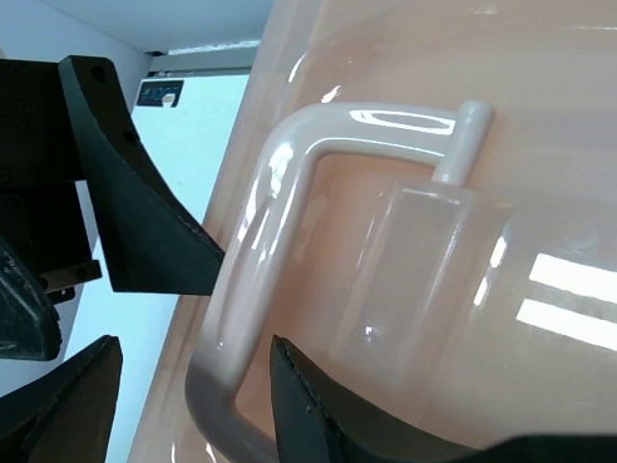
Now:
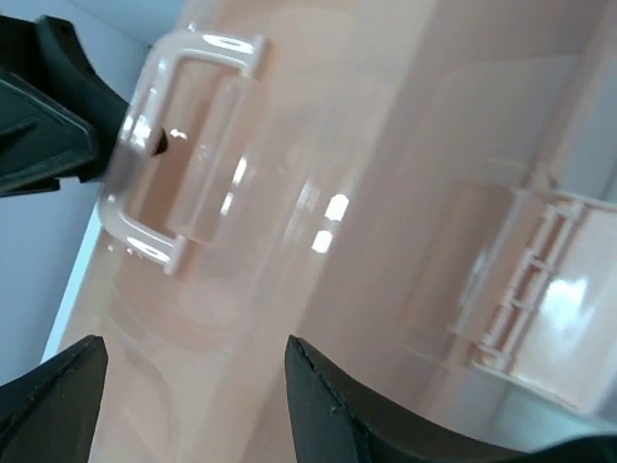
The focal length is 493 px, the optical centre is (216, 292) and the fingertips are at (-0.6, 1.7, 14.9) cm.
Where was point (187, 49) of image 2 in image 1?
[330, 138]
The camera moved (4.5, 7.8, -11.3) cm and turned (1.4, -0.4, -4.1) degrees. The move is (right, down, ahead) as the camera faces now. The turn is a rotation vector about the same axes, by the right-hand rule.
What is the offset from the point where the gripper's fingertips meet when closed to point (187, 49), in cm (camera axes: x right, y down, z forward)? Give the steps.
Match in image 1: (330, 138)
Lens distortion: small
With the camera's turn undone = (330, 138) rotated by (-1.4, 0.4, 4.1) degrees = (343, 159)
Parallax in x = 343 - 187 = 156 px
Pixels from centre = 343 - 216 = 127 px
Depth = (focal length · move right - pixels from centre · move ahead) / parallax = (493 · 4.5 - 127 · (-11.3)) / 156 = (2218.5 - (-1435.1)) / 156 = 3653.6 / 156 = 23.4 cm
Right of the camera = (x - centre x) · depth / focal length = (187 - 216) · 23.4 / 493 = -1.4 cm
Down from the camera = (y - centre y) · depth / focal length = (49 - 292) · 23.4 / 493 = -11.5 cm
From the fingertips = (right, down, depth) - fingertips = (-1.4, -11.5, 23.4) - (-0.6, 1.7, 14.9) = (-0.8, -13.2, 8.5) cm
Between the fingers? no
